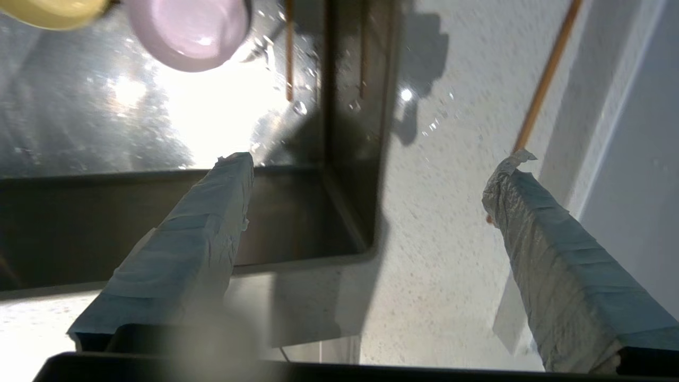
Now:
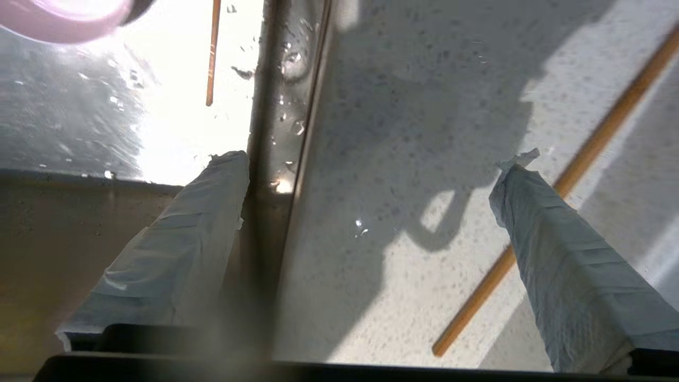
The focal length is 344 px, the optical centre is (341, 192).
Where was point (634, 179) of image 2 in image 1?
[584, 68]
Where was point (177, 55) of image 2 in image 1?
[264, 68]
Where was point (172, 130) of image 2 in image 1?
[265, 122]
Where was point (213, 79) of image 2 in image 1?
[290, 80]
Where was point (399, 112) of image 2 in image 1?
[436, 52]
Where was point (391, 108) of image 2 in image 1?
[431, 50]
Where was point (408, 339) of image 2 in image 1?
[465, 211]
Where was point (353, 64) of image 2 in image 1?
[408, 30]
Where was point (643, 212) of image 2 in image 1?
[593, 85]
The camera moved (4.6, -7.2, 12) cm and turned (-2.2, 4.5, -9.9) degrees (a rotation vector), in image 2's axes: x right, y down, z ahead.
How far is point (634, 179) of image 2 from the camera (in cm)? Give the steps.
Match in image 1: (584, 68)
Lens distortion: small
Corrected for the turn = (584, 68) rotated by (2.2, -4.5, 9.9) degrees = (566, 100)
Shift in y = 100 − 179 = -79 px
Pixels from centre = 100 − 192 = -92 px
Depth = (focal length × move down − pixels from centre × move ahead) / shift = (344 × (-7.2) − (-92) × 12) / (-79) = (-2476.8 − (-1104)) / (-79) = -1372.8 / (-79) = 17.4 cm
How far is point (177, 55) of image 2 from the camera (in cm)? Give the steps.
Match in image 1: (264, 68)
Lens distortion: small
Corrected for the turn = (264, 68) rotated by (2.2, -4.5, 9.9) degrees = (258, 36)
Shift in x = 258 − 177 = 81 px
Pixels from centre = 258 − 341 = -83 px
Depth = (focal length × move right − pixels from centre × move ahead) / shift = (344 × 4.6 − (-83) × 12) / 81 = (1582.4 − (-996)) / 81 = 2578.4 / 81 = 31.8 cm
